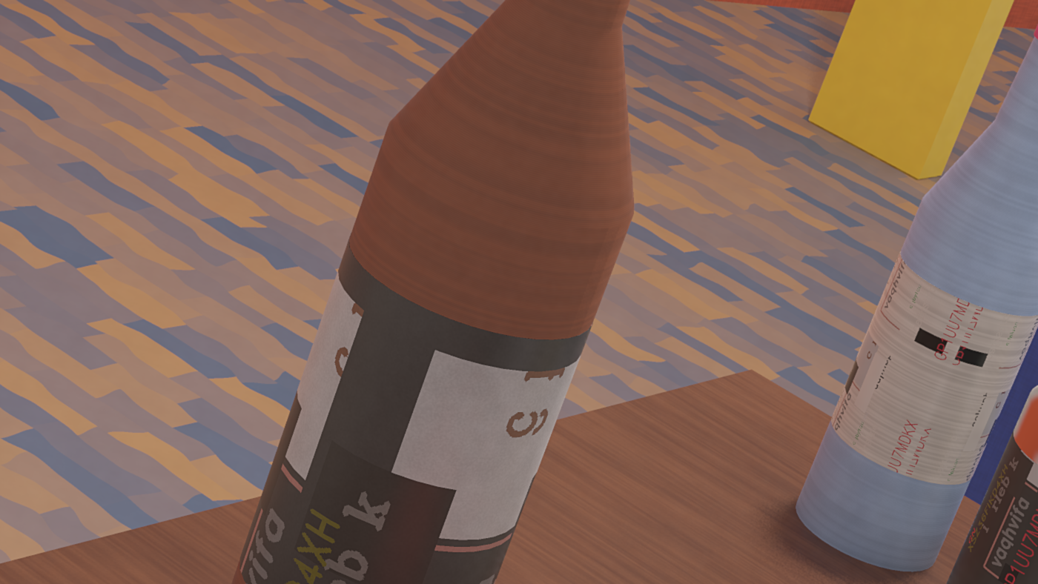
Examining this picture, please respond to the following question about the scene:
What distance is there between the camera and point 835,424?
3.873 ft

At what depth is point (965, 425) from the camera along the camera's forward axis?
3.791 ft

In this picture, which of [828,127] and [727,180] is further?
[828,127]

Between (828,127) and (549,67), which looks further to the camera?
(828,127)

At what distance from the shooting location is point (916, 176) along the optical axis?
4.266 m

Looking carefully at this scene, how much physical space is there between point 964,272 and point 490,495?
32.1cm

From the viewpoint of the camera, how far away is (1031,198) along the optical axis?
1.127 m

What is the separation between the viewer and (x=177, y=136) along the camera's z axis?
3416 mm

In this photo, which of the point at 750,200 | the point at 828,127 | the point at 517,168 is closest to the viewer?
the point at 517,168

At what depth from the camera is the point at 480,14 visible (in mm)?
4300

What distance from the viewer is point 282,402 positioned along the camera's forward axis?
9.338 feet

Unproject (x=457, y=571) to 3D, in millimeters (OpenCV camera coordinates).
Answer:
(-18, 82, 881)

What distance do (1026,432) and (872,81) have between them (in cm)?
326.2

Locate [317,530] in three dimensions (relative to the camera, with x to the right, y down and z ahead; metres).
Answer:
(-0.059, 0.070, 0.875)

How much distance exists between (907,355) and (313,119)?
2524mm

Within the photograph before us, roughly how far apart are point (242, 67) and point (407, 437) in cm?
290.0

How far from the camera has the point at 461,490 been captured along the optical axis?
2.844ft

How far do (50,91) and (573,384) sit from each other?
0.732 meters

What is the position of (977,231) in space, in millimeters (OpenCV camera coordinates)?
(173, -23, 1128)

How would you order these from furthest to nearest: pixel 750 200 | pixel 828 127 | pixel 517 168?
pixel 828 127 > pixel 750 200 > pixel 517 168

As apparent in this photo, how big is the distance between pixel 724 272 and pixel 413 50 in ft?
2.099

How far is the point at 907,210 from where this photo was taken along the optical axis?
13.504 feet

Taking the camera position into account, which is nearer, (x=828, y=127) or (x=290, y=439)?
(x=290, y=439)
